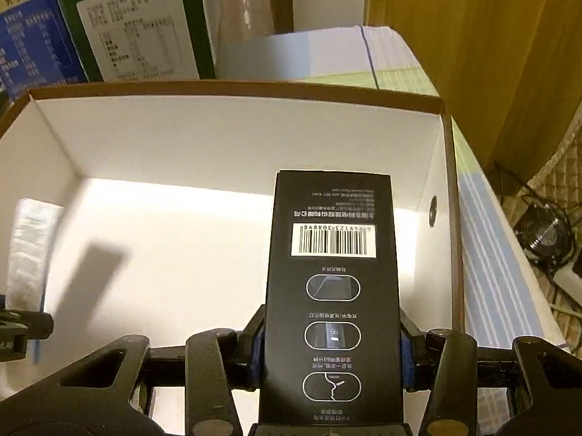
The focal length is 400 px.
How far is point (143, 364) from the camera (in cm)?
7.6
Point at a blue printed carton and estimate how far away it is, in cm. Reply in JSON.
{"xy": [35, 52], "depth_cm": 26.5}
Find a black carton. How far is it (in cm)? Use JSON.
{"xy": [332, 293], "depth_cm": 11.1}
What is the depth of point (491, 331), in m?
0.266
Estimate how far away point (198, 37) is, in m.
0.307
